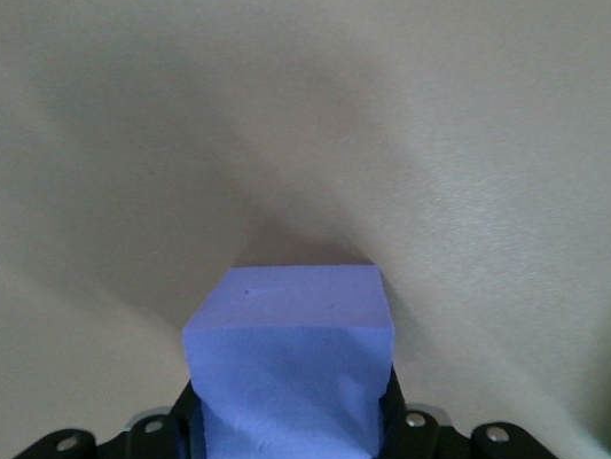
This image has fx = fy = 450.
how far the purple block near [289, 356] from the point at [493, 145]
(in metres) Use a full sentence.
The vector from the purple block near [289, 356] to the point at [493, 145] has a length of 0.106 m.
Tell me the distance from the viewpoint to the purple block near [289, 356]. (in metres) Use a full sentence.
In this image, the depth of the purple block near [289, 356] is roughly 0.125 m.
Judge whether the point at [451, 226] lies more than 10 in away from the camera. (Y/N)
N
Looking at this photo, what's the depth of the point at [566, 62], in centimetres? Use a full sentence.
In camera coordinates, the point at [566, 62] has a depth of 15.2 cm.
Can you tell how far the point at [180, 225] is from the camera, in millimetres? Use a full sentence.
Relative to the camera, the point at [180, 225] sits at a depth of 177 mm.
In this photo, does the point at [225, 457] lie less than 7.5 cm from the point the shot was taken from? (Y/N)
N
